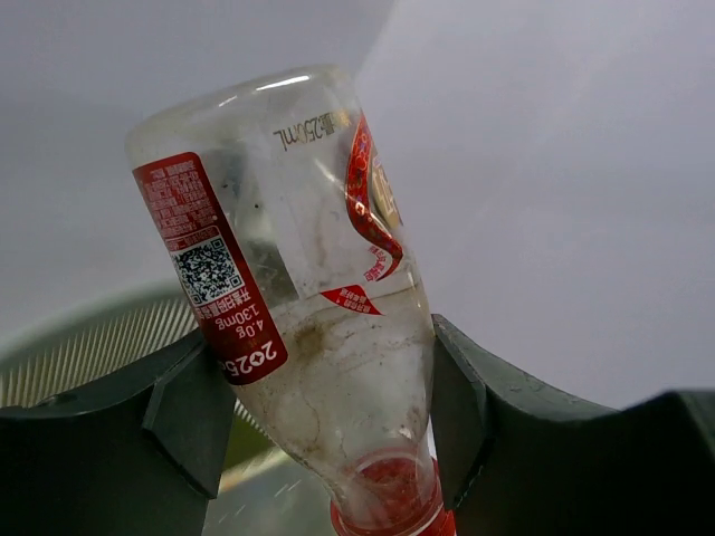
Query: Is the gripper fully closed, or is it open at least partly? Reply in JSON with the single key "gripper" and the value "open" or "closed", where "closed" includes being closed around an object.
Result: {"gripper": "closed"}
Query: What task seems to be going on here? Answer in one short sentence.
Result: The gripper seems to be picking up or moving an object it is holding.
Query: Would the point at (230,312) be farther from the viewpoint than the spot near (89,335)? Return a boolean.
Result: false
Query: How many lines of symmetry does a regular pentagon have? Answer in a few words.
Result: Five lines of symmetry.
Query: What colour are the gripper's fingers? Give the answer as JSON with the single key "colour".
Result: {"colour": "black"}
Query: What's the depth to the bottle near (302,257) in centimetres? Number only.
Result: 10.8
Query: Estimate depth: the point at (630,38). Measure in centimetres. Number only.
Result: 44.2
